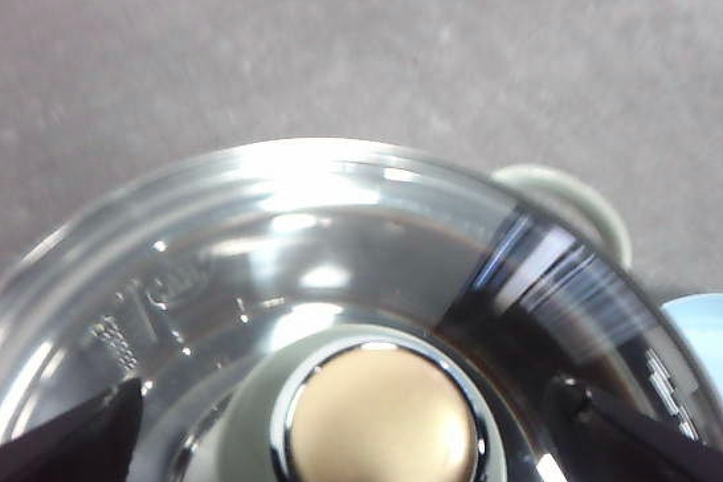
<question>For alignment with the knob located at (x=379, y=438), what lateral step should the arm take?</question>
<answer>right 0.7 centimetres</answer>
<question>The knob located at (x=379, y=438) is how far from the camera?
Options: 12.6 centimetres | 24.6 centimetres | 6.5 centimetres</question>
<answer>12.6 centimetres</answer>
